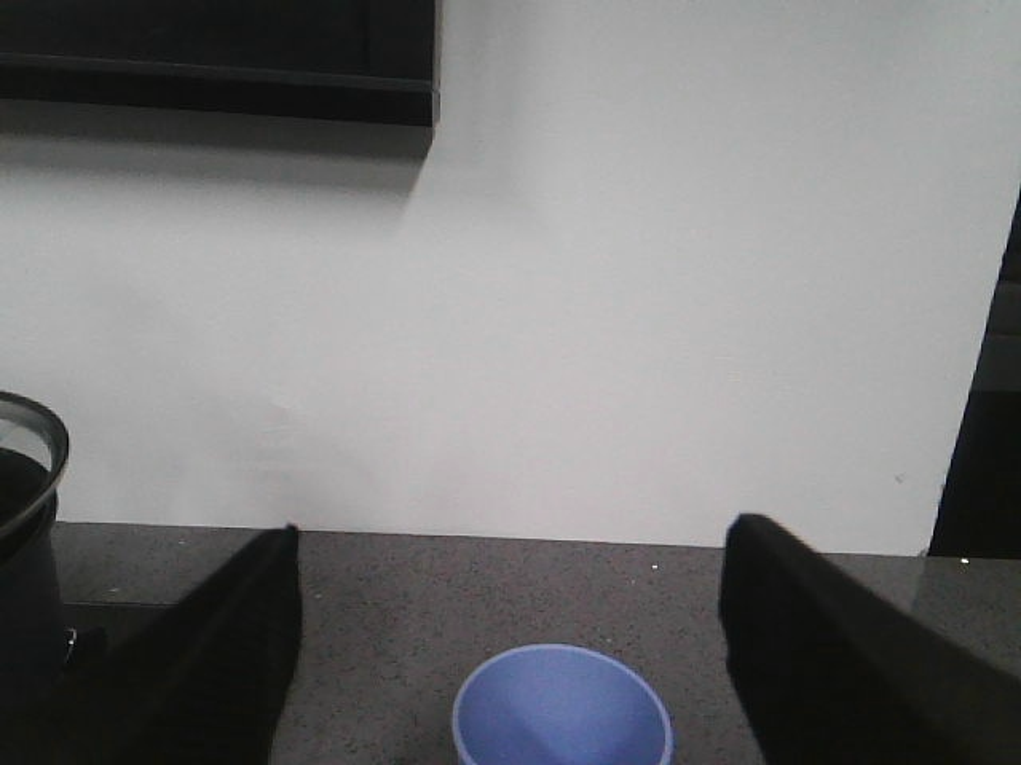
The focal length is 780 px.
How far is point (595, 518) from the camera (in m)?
0.59
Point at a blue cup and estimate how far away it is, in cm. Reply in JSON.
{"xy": [560, 710], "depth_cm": 33.4}
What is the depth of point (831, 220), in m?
0.51
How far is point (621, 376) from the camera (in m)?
0.55
